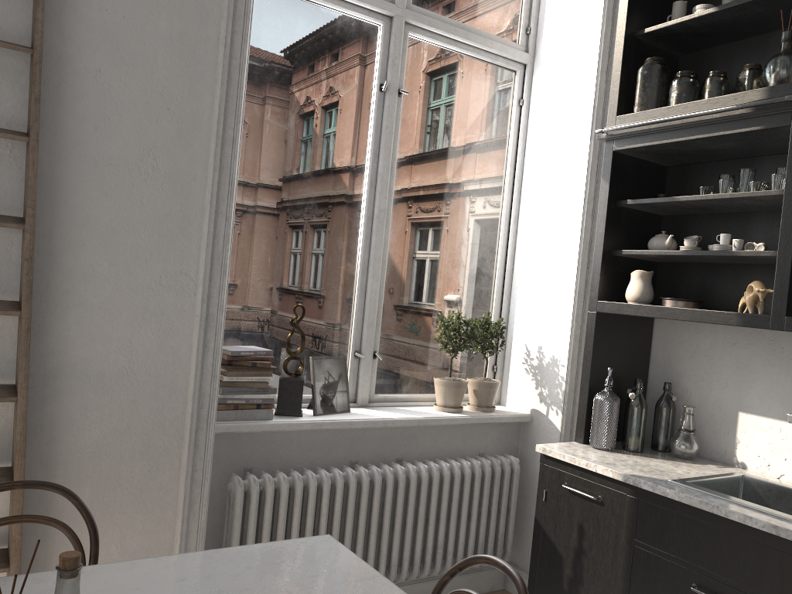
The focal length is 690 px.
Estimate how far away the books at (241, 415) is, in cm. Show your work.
Edge pixels: (216, 416), (273, 414)
Actual size: about 24.0 cm
Size in the image = sqrt((273 - 216)^2 + (416 - 414)^2) = 57 px
Distance = focal length * actual size / size in the image = 690 * 24.0 / 57 = 290.5 cm
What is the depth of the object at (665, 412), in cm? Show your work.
Edge pixels: (668, 381), (661, 451)
Actual size: about 31.1 cm
Size in the image = sqrt((668 - 661)^2 + (451 - 381)^2) = 70 px
Distance = focal length * actual size / size in the image = 690 * 31.1 / 70 = 306.6 cm
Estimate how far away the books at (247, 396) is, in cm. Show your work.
Edge pixels: (218, 396), (277, 396)
Actual size: about 24.9 cm
Size in the image = 277 - 218 = 59 px
Distance = focal length * actual size / size in the image = 690 * 24.9 / 59 = 291.2 cm
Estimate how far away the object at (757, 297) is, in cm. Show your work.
Edge pixels: (762, 282), (748, 313)
Actual size: about 12.3 cm
Size in the image = sqrt((762 - 748)^2 + (313 - 282)^2) = 34 px
Distance = focal length * actual size / size in the image = 690 * 12.3 / 34 = 249.6 cm
